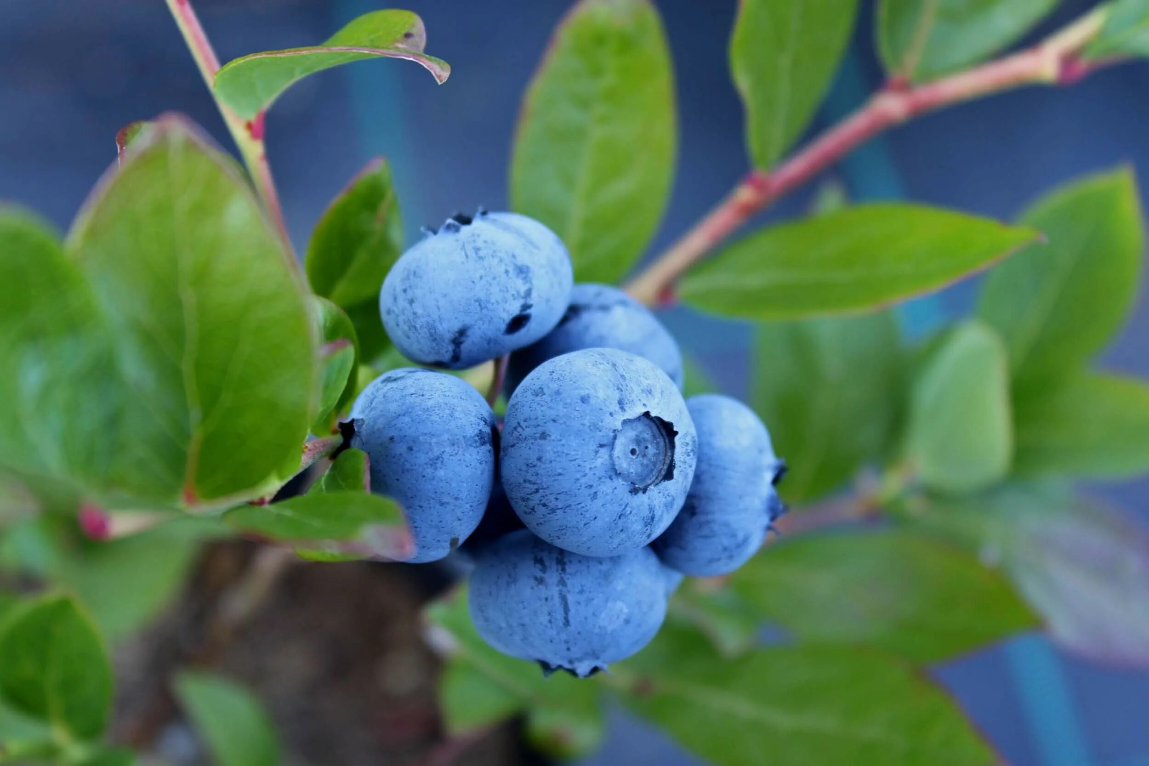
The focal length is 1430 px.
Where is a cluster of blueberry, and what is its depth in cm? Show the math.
Pixel: (555, 445)
Endpoints: (414, 249), (665, 611)
Size in the image = sqrt((665 - 414)^2 + (611 - 249)^2) = 441 px
Real size ≈ 3.2 cm
Distance = focal length * real size / size in the image = 1430 * 3.2 / 441 = 10.4 cm
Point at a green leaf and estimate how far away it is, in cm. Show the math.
Pixel: (187, 331)
Endpoints: (170, 117), (205, 503)
Size in the image = sqrt((205 - 170)^2 + (503 - 117)^2) = 388 px
Real size ≈ 2.4 cm
Distance = focal length * real size / size in the image = 1430 * 2.4 / 388 = 8.8 cm
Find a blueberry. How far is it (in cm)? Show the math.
Pixel: (598, 451)
Endpoints: (595, 555), (600, 348)
Size in the image = sqrt((600 - 595)^2 + (555 - 348)^2) = 207 px
Real size ≈ 1.4 cm
Distance = focal length * real size / size in the image = 1430 * 1.4 / 207 = 9.7 cm
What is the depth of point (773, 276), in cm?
15.1
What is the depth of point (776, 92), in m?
0.148
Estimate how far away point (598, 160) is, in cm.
14.8
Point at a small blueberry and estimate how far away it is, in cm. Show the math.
Pixel: (566, 603)
Endpoints: (470, 594), (665, 612)
Size in the image = sqrt((665 - 470)^2 + (612 - 594)^2) = 196 px
Real size ≈ 1.4 cm
Distance = focal length * real size / size in the image = 1430 * 1.4 / 196 = 10.2 cm
